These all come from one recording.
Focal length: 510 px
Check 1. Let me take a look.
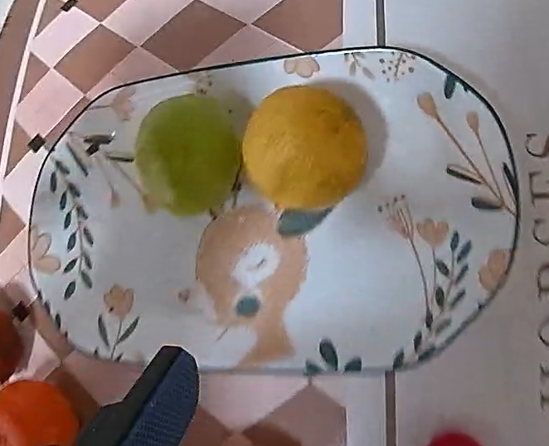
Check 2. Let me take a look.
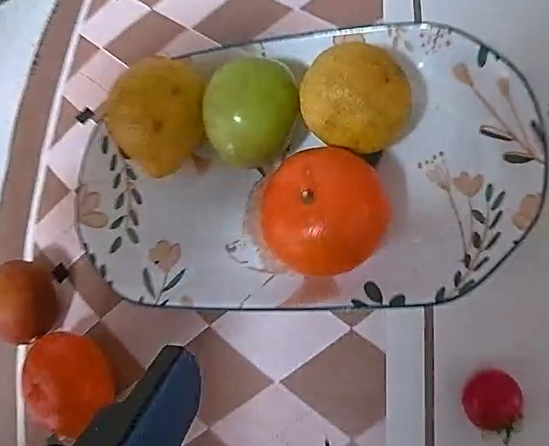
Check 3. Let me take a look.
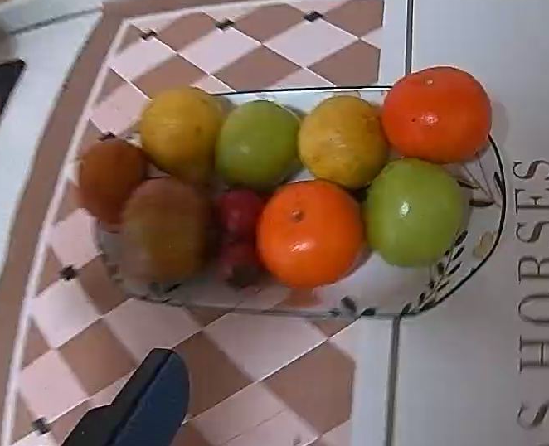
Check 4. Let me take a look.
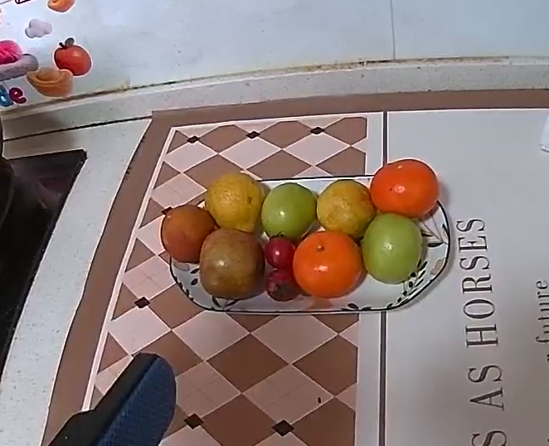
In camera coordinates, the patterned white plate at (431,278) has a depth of 17.1 inches.
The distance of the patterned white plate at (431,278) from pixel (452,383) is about 3.8 inches.
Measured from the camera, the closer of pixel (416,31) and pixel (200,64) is pixel (416,31).
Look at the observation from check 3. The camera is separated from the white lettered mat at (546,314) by 10.6 inches.
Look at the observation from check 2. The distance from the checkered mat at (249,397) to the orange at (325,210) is 4.7 inches.
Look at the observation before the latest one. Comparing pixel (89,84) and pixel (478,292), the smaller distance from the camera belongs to pixel (478,292).
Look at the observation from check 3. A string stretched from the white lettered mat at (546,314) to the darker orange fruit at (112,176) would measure 11.1 inches.
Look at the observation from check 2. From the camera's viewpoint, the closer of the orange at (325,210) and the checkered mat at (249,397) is the orange.
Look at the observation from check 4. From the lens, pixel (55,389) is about 19.1 inches away.
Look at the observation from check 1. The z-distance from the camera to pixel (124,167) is 12.1 inches.
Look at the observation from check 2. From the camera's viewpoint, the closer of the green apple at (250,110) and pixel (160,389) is pixel (160,389).
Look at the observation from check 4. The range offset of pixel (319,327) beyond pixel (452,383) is 2.6 inches.
